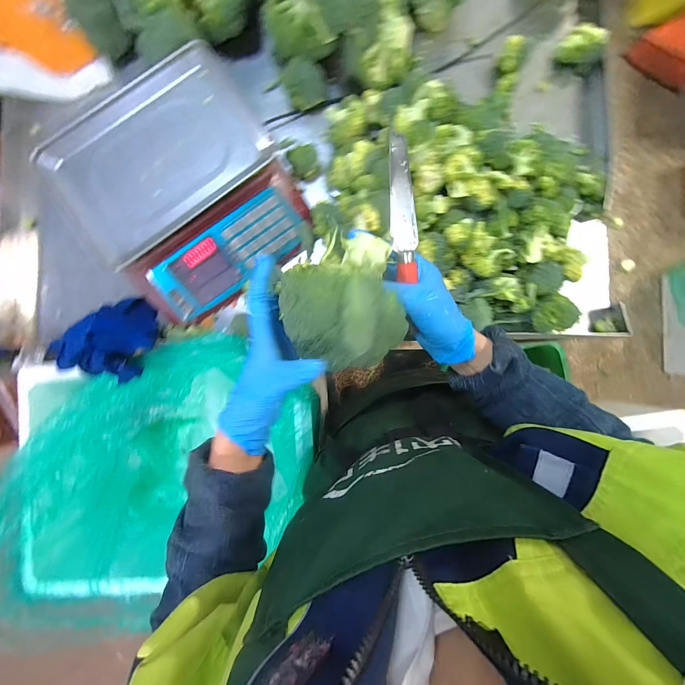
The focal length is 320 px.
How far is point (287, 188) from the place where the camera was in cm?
54.2

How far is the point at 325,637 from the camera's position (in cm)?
17.9

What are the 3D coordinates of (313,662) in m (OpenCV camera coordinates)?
(-0.015, 0.167, 0.165)

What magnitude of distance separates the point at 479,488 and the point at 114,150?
68.3cm

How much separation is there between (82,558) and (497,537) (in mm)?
813

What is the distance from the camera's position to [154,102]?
0.514 meters

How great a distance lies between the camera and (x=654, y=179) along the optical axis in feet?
4.766

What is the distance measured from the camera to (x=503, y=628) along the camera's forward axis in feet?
0.529

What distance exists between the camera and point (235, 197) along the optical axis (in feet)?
1.721

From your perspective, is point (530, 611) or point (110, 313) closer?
point (530, 611)

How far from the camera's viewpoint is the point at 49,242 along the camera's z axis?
0.628 meters

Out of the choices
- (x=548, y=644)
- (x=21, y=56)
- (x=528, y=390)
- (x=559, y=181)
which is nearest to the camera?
(x=548, y=644)

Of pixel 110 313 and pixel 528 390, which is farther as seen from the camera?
pixel 110 313

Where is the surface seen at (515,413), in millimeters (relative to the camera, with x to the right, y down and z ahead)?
(185, 76, 339)

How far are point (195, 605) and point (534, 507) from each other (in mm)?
284

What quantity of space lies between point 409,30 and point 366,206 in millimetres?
342

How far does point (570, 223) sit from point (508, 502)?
565mm

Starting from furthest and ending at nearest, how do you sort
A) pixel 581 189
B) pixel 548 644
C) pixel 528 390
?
1. pixel 581 189
2. pixel 528 390
3. pixel 548 644

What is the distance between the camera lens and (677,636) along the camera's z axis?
0.135 meters

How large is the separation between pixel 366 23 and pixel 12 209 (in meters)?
0.742

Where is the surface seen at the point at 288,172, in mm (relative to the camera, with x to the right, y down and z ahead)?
(-105, -328, 609)

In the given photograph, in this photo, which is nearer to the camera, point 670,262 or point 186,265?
point 186,265

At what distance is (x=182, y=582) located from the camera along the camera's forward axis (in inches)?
12.12
